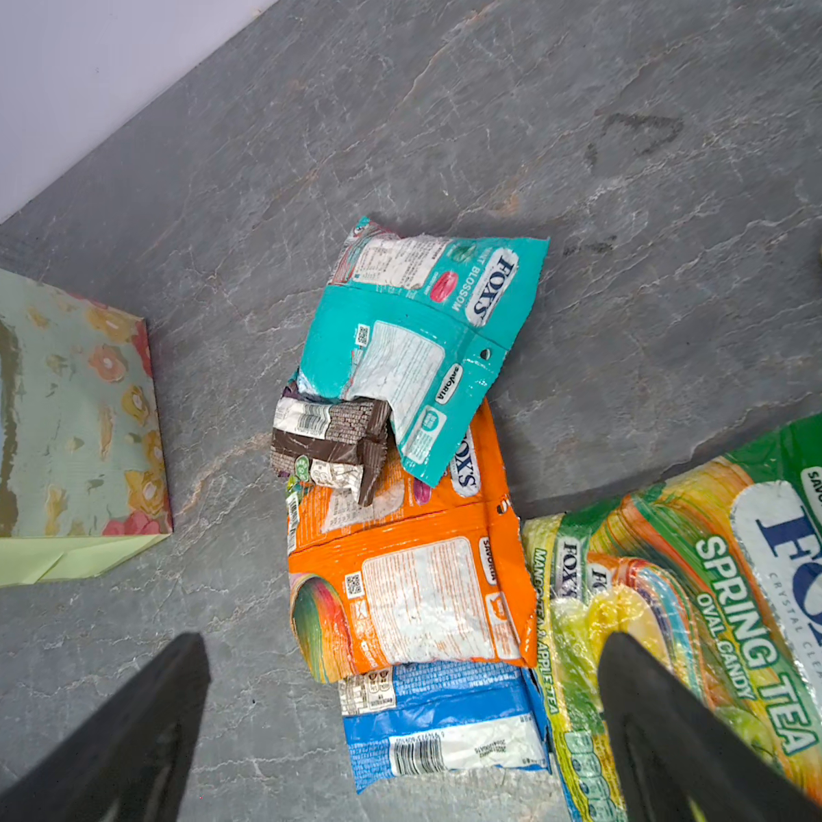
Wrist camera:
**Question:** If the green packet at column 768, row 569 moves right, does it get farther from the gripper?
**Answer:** Yes

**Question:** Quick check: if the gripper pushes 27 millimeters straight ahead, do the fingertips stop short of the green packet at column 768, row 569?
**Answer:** Yes

